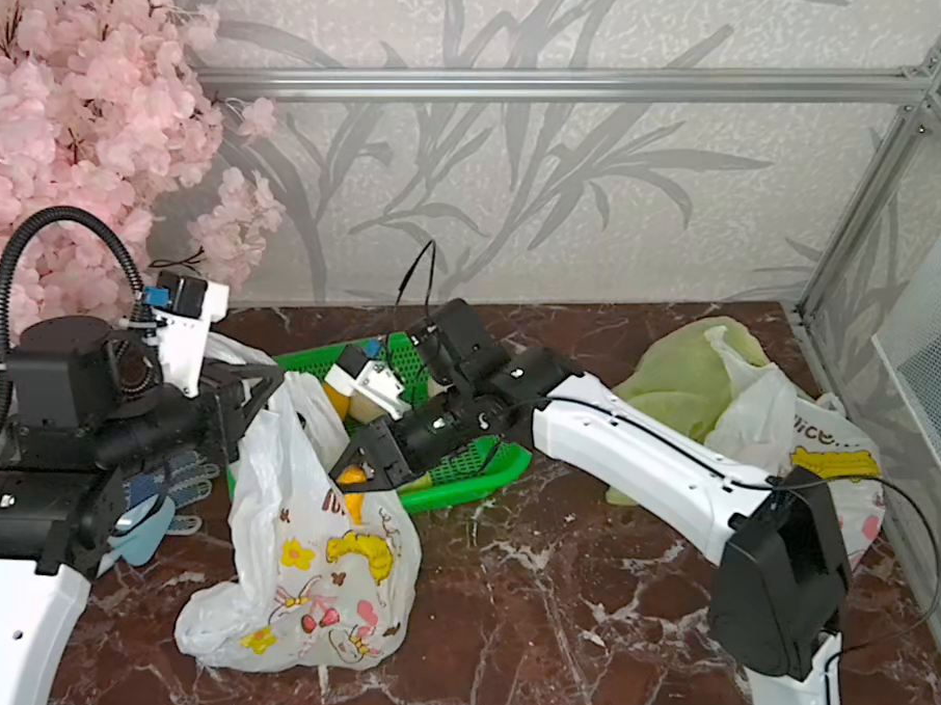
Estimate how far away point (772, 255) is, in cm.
121.1
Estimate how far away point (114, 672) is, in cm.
86.7
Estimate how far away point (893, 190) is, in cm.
106.4
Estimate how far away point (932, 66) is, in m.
0.94
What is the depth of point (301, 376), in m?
0.75
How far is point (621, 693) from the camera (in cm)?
85.4
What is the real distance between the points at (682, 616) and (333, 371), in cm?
51.4
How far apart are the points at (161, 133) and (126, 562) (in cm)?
52.9
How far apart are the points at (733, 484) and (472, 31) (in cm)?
65.6
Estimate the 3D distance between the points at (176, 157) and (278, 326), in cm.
47.5
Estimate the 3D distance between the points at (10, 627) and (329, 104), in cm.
76.9
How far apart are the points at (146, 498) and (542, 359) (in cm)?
59.0
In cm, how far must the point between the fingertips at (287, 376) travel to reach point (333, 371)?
9.4
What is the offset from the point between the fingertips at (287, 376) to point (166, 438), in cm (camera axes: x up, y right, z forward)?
-4.6, -7.4, -10.1
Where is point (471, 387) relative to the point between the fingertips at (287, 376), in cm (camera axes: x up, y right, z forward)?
-1.0, 16.3, 0.3
